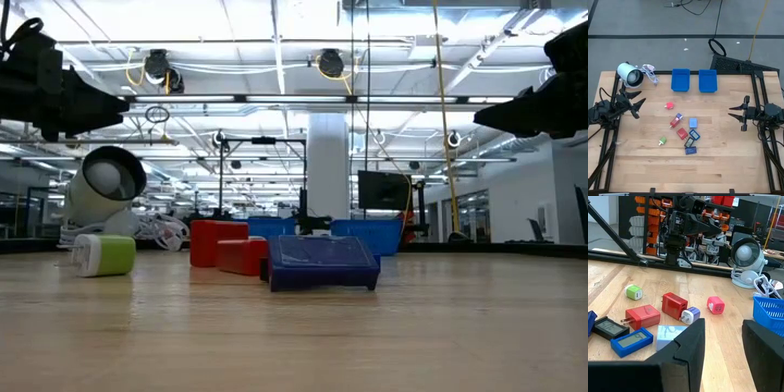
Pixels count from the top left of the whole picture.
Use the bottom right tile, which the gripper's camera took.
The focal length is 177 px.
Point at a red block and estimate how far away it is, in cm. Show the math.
Location: (642, 316)
Endpoints: (626, 321), (660, 313)
Apparent span = √((660 - 626)² + (321 - 313)²) = 35 px
Actual span ≈ 6.8 cm
Depth = focal length · actual span / apparent span = 177 · 6.8 / 35 = 34.4 cm
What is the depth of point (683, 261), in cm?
75.5
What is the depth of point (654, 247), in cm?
255.9
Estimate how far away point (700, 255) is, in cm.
245.9
